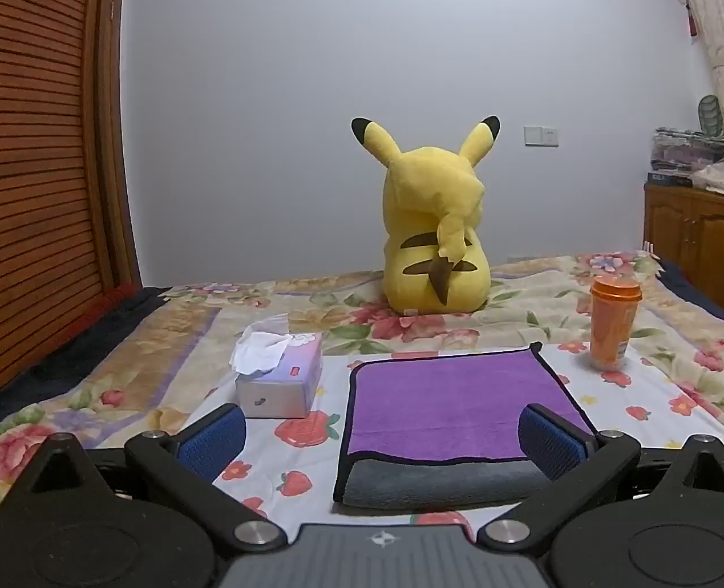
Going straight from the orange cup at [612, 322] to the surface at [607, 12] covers 2.01 metres.
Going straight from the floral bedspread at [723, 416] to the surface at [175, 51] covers 2.32 metres.
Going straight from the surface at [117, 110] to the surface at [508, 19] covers 1.92 metres.
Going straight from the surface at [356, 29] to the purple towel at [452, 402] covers 1.75 metres.
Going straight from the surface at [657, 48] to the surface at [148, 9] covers 2.65 metres.
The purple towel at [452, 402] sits 0.54 metres from the camera.
